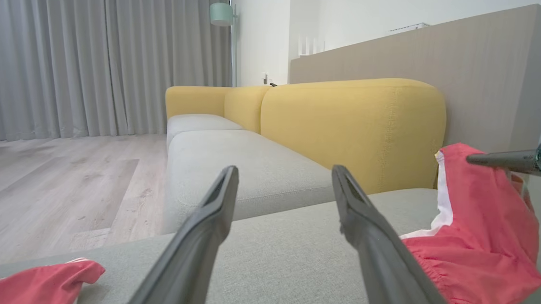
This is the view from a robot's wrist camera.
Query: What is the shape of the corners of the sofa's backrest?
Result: They are rounded.
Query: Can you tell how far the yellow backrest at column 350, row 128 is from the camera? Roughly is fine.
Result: ~0.9 metres.
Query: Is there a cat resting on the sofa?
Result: No, there is not.
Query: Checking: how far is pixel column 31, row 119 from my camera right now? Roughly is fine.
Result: ~2.9 metres.
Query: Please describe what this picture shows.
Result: The picture shows a robot's gripper above a grey sofa with yellow backrests, with red fabric on the seat and grey curtains in the background.
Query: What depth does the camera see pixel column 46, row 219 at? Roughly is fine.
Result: ~1.2 metres.
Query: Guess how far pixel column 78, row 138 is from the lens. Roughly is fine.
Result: ~3.0 metres.
